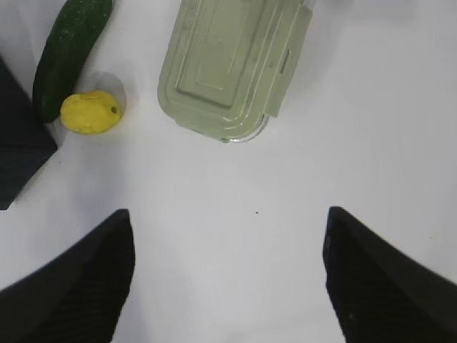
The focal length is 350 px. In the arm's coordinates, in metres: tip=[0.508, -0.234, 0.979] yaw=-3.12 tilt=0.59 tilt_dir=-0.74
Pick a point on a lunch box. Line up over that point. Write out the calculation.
Lunch box: pixel (233, 65)
Where the gripper would land: (323, 181)
Gap right in the picture: about -0.059 m
Gap up in the picture: about 0.091 m
Picture right, in the arm's axes = (cos(yaw), sin(yaw)) = (cos(-3.12), sin(-3.12)) = (-1.000, -0.022)
Picture up, in the arm's axes = (-sin(yaw), cos(yaw)) = (0.022, -1.000)
Move = gap right * picture right + gap up * picture up = -0.059 * (-1.000, -0.022) + 0.091 * (0.022, -1.000) = (0.061, -0.090) m
Target = tip + move = (0.508, -0.234) + (0.061, -0.090) = (0.569, -0.324) m
Length of the move = sqrt(0.061^2 + (-0.090)^2) = 0.109 m
Already lined up (within 0.02 m)? 0.109 >= 0.02, so no
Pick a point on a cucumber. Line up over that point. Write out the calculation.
Cucumber: pixel (71, 52)
Where the gripper would land: (323, 181)
Gap right in the picture: about -0.263 m
Gap up in the picture: about 0.131 m
Picture right, in the arm's axes = (cos(yaw), sin(yaw)) = (cos(-3.12), sin(-3.12)) = (-1.000, -0.022)
Picture up, in the arm's axes = (-sin(yaw), cos(yaw)) = (0.022, -1.000)
Move = gap right * picture right + gap up * picture up = -0.263 * (-1.000, -0.022) + 0.131 * (0.022, -1.000) = (0.266, -0.125) m
Target = tip + move = (0.508, -0.234) + (0.266, -0.125) = (0.774, -0.359) m
Length of the move = sqrt(0.266^2 + (-0.125)^2) = 0.294 m
Already lined up (within 0.02 m)? 0.294 >= 0.02, so no
